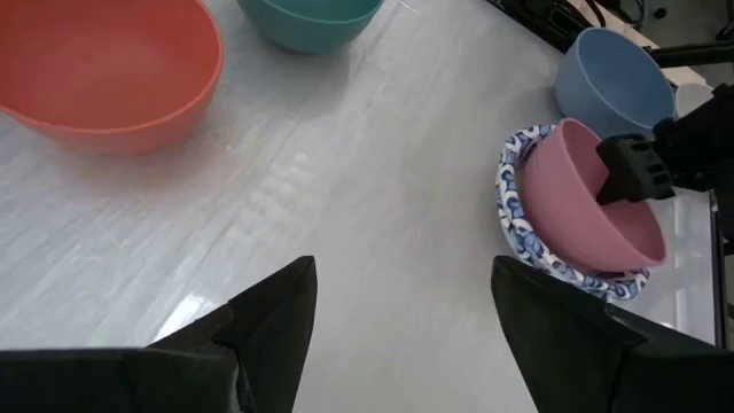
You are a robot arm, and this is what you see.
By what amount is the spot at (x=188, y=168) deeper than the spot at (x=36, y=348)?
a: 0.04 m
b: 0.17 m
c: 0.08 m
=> c: 0.08 m
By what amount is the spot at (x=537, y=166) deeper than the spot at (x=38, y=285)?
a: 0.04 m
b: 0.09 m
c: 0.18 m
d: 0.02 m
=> b: 0.09 m
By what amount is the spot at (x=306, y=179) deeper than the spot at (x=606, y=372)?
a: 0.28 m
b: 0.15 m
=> a: 0.28 m
